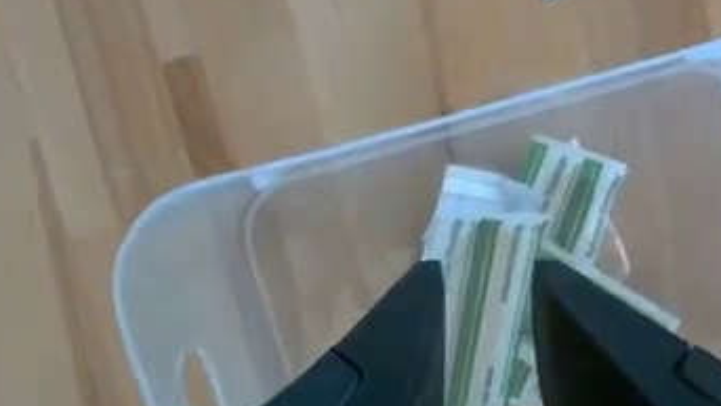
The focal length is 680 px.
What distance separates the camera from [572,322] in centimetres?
8.3

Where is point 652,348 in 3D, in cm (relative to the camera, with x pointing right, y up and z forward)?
(3.2, -1.6, 7.3)

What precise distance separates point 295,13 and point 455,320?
11.0 cm

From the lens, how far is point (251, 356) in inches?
9.28

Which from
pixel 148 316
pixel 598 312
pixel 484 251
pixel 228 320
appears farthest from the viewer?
pixel 228 320

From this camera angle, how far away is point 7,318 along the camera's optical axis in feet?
0.778

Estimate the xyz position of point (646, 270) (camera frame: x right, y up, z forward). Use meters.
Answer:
(0.098, -0.023, 0.226)

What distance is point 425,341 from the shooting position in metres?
0.077

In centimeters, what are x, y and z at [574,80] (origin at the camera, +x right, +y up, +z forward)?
(7.0, 4.0, 21.7)

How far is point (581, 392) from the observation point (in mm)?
81

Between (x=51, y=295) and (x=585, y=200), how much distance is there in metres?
0.177

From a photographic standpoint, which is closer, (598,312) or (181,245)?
(598,312)

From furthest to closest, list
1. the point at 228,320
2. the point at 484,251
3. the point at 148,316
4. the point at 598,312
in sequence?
the point at 228,320
the point at 484,251
the point at 148,316
the point at 598,312

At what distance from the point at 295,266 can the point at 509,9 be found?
109 mm

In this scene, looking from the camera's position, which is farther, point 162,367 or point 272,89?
point 272,89

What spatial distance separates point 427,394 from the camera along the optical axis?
0.236 feet

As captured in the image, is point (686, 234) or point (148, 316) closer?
point (148, 316)

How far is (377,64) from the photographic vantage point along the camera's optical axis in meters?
0.220

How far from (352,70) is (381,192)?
4.0 centimetres

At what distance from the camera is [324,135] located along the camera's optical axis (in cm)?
22.4

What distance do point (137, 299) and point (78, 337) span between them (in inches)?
3.91

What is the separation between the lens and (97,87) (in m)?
0.224
